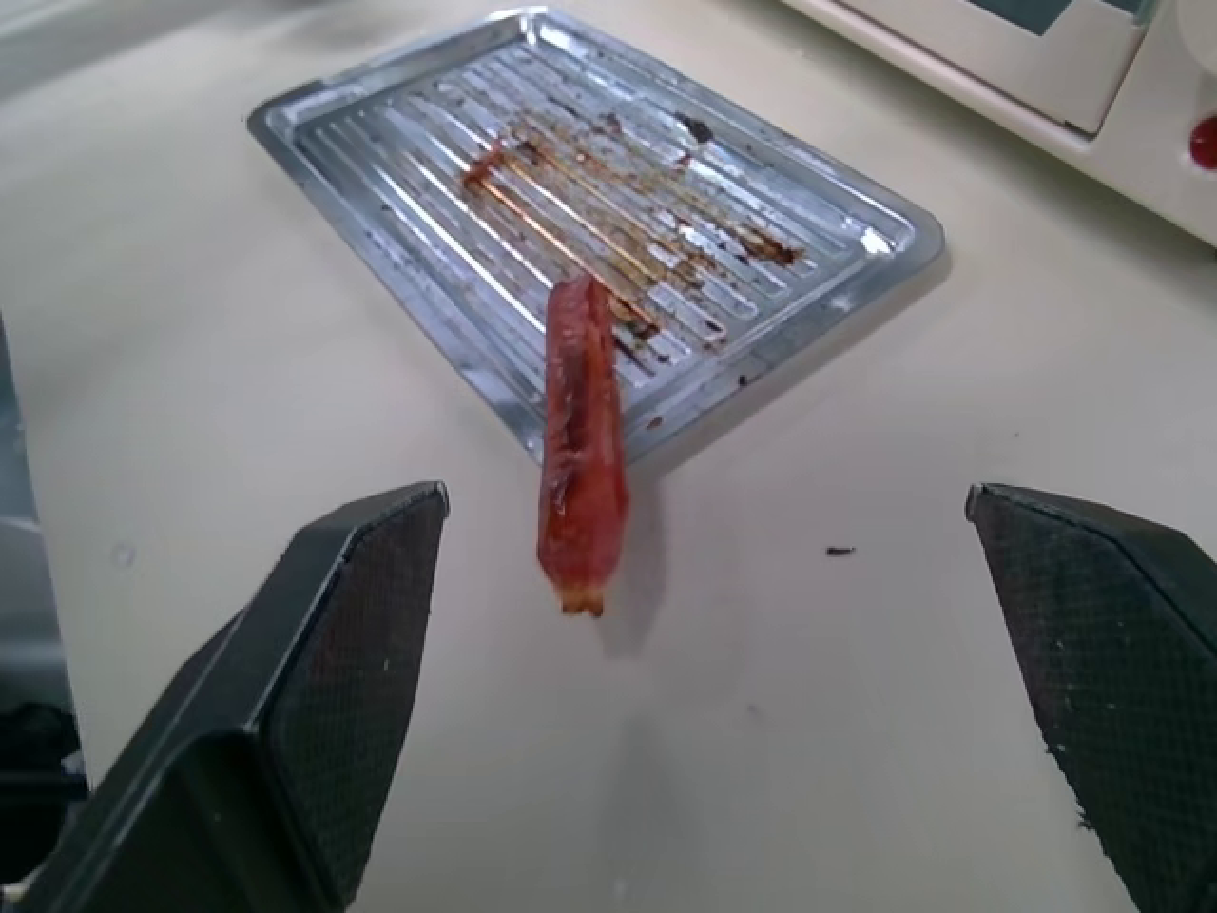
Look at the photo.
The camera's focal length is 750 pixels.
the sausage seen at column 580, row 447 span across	1.8cm
